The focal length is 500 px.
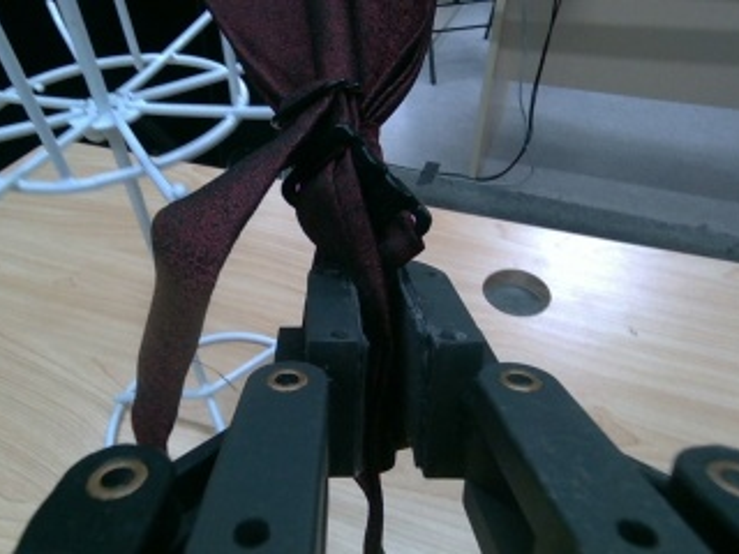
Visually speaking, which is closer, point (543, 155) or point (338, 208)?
point (338, 208)

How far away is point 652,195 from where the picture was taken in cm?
161.0

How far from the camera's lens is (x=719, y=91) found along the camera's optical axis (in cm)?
131.0

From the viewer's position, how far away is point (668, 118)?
6.374ft

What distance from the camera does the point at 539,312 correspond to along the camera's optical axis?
0.374 meters

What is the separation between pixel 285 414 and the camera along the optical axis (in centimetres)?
6.3

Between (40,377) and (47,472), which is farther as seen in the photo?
(40,377)

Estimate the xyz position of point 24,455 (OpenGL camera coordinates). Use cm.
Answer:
(-21.1, -10.9, -29.0)

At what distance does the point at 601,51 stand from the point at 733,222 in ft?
2.082

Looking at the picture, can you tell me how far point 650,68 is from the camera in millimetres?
1328

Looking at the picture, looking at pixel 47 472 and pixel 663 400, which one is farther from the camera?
pixel 663 400

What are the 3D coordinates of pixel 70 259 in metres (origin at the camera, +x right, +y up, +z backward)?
(-0.262, 0.015, -0.420)

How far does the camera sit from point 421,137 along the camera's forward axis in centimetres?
187.5

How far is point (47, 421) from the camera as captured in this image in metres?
0.307

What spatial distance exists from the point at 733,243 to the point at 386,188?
167.2 centimetres

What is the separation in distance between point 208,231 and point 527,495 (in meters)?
0.061

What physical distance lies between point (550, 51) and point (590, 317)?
1.245 m

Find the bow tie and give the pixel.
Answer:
[342, 114]
